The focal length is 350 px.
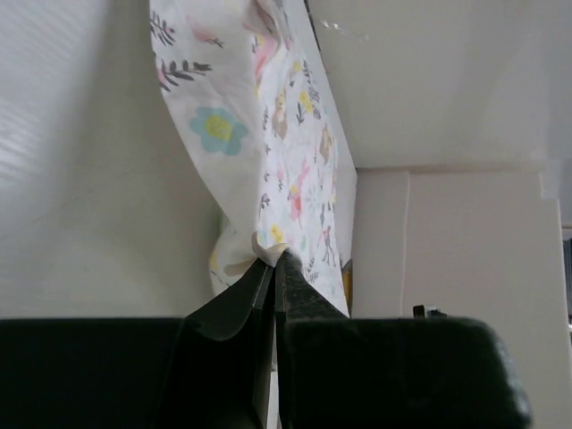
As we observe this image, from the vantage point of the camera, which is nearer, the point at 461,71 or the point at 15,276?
the point at 15,276

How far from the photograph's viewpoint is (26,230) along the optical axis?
124 mm

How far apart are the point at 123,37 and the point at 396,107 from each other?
64.6cm

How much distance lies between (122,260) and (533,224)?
100.5 centimetres

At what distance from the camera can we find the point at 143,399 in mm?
29

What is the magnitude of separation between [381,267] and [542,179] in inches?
19.65

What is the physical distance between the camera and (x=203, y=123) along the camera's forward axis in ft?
0.596

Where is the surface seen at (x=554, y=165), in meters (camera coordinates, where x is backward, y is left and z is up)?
(-0.904, -0.696, 0.141)

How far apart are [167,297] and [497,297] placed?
35.68 inches

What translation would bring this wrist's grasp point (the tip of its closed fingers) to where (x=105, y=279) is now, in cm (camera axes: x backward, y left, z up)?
(-0.9, 7.8, -1.1)

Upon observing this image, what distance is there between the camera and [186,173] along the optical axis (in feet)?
0.699

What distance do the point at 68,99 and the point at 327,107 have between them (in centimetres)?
50.2

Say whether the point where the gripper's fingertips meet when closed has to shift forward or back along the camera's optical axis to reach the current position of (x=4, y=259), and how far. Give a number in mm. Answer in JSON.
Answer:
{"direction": "back", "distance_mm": 32}

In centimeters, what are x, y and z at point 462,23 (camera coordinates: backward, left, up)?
(-48.4, -24.3, 27.4)

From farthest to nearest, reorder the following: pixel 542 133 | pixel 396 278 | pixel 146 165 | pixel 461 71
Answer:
pixel 396 278
pixel 542 133
pixel 461 71
pixel 146 165

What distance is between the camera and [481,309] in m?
0.874

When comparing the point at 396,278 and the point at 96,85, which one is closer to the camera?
the point at 96,85

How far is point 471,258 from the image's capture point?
0.909 metres

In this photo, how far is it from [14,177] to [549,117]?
860mm

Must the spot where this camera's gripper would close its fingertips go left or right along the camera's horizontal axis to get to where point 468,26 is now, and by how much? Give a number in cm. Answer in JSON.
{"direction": "right", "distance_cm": 26.0}

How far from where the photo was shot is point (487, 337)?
3.4 cm

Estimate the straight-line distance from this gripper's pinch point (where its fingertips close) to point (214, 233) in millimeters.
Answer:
110

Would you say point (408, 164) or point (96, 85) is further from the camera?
point (408, 164)

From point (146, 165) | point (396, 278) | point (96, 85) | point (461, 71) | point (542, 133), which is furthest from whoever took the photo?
point (396, 278)

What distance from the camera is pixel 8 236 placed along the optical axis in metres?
0.118

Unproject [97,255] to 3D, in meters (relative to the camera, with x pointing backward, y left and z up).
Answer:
(-0.154, 0.085, -0.016)

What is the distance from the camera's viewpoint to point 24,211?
0.123 meters
